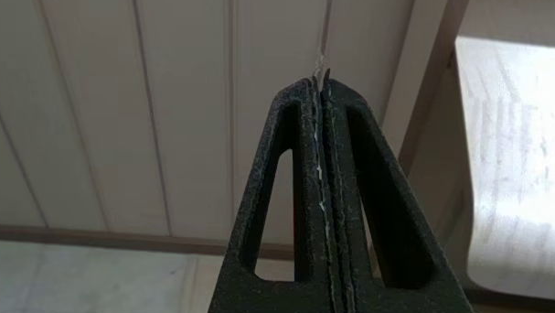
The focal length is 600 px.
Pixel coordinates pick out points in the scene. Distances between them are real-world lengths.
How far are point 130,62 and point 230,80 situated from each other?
141mm

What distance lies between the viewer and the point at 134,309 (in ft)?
3.733

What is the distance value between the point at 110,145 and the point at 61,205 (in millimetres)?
238

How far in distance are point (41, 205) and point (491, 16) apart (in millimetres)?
894

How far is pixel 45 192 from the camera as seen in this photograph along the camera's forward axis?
1.093 meters

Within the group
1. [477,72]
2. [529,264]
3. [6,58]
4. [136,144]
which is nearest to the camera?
[529,264]

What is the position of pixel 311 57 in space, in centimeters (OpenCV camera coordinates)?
(4.4, -13.0, 77.3)

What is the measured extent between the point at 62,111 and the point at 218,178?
274 millimetres

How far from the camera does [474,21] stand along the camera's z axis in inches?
21.92

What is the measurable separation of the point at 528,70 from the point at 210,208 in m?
0.675

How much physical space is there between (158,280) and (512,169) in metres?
0.863

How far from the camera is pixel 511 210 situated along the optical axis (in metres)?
0.433

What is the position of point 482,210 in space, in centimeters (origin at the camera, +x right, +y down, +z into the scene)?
(14.7, 3.9, 43.2)

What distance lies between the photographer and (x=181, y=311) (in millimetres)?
1137

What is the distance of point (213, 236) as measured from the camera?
1.150 m

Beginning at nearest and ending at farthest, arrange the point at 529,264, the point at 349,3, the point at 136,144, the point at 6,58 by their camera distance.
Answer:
the point at 529,264, the point at 349,3, the point at 6,58, the point at 136,144

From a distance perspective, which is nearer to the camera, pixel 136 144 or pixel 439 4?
pixel 439 4

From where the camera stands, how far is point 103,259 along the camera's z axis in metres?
1.201

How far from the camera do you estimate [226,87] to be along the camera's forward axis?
2.735 feet

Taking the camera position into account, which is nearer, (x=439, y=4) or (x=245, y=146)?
(x=439, y=4)

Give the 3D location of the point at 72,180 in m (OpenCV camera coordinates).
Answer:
(-0.365, 0.043, 1.051)

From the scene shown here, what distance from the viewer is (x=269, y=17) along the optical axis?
731 millimetres

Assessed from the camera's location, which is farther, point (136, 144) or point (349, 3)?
point (136, 144)
